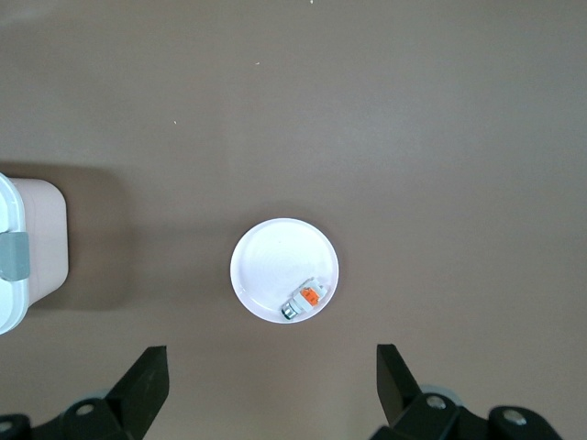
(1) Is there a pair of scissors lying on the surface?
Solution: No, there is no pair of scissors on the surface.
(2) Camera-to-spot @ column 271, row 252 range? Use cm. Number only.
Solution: 61
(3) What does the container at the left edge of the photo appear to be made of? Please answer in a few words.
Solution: Apparently plastic
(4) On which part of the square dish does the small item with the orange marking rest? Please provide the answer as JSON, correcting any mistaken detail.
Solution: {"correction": "The dish is round, not square.", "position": "lower right part of the dish"}
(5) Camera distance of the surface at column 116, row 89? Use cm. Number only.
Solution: 59
